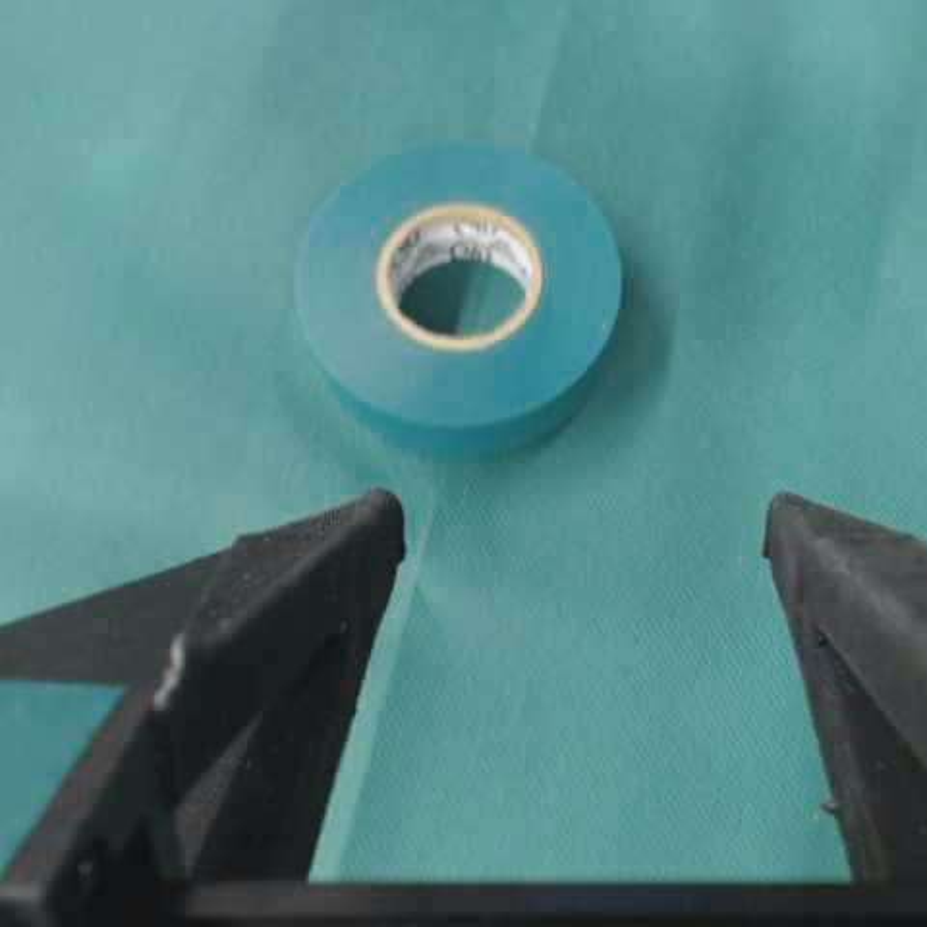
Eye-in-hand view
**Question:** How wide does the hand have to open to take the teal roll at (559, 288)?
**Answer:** about 7.1 cm

